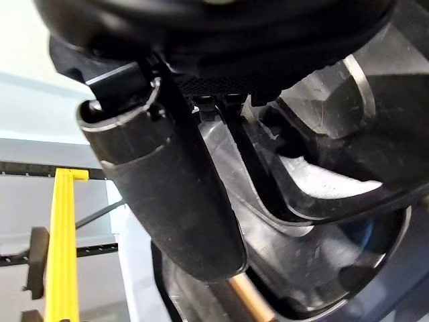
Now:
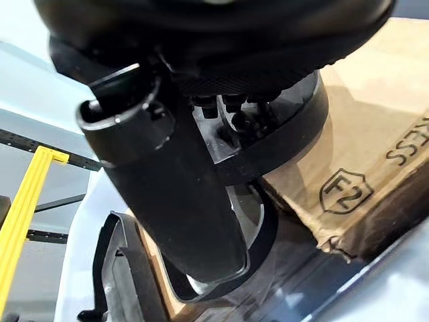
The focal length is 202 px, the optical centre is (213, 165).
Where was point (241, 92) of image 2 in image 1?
on the gripper
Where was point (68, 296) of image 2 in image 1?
[142, 316]
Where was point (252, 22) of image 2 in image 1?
on the gripper
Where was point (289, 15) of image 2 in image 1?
on the gripper
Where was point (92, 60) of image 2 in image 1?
on the gripper
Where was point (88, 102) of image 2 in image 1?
on the gripper
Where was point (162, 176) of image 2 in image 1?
on the gripper
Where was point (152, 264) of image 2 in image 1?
hidden
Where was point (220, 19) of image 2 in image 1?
on the gripper
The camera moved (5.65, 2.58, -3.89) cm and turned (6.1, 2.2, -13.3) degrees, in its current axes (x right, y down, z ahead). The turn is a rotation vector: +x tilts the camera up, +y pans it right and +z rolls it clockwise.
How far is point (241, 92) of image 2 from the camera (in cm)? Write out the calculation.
In image 1: it moves with the camera, so can't triangulate
Estimated depth ≈ 6.9 cm
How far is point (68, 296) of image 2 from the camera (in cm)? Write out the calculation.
In image 1: (142, 316)
Lens distortion: small
Corrected for the turn = (142, 316) rotated by (-6.1, -2.2, 13.3) degrees = (87, 331)
Shift in y = 331 − 296 = 35 px
Pixels from centre = 331 − 165 = 166 px
Depth = (focal length × move down − pixels from centre × move ahead) / shift = (202 × 2.58 − 166 × (-3.89)) / 35 = (521.16 − (-645.74)) / 35 = 1166.9 / 35 = 33.3 cm
